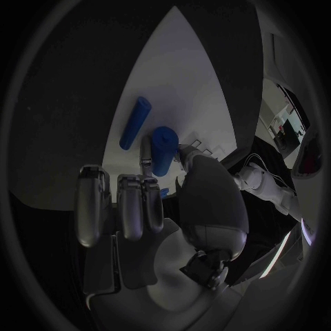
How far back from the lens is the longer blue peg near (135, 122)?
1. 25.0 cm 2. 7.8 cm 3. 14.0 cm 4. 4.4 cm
2.

